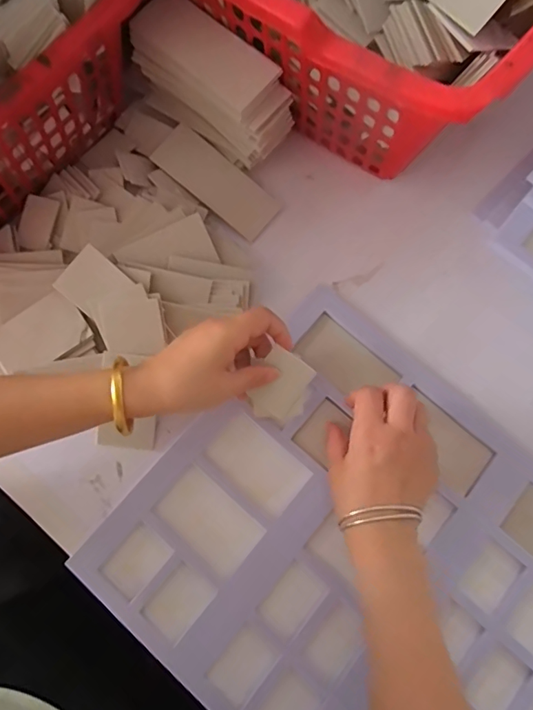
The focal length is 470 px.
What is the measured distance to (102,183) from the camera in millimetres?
471

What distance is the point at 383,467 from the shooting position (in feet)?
1.188

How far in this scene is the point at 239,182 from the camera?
19.67 inches

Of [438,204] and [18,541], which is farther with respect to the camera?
[438,204]

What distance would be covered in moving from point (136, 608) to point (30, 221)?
37.5cm

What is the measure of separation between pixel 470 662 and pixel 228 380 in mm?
318

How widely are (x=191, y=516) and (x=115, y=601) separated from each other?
0.304ft

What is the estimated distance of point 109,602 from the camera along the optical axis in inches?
16.06

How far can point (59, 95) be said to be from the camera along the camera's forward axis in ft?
1.290

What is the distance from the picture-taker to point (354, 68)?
353 mm

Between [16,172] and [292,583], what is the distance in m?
0.446

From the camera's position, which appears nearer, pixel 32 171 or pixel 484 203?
pixel 32 171

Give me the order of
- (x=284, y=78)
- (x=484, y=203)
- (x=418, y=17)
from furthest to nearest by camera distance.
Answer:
1. (x=484, y=203)
2. (x=284, y=78)
3. (x=418, y=17)

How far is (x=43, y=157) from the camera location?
0.436 metres

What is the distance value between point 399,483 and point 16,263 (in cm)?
38.7

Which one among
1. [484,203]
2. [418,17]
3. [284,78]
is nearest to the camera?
[418,17]

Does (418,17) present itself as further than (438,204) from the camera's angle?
No

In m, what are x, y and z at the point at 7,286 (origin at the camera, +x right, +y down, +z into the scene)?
(-0.243, -0.064, 0.430)

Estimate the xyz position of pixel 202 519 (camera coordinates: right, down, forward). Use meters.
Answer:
(-0.058, 0.146, 0.428)

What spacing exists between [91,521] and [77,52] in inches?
15.56

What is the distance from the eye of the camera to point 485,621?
0.430m

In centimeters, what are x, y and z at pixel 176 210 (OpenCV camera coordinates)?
(-8.7, -13.9, 44.6)

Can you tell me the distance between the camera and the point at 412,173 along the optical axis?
523mm
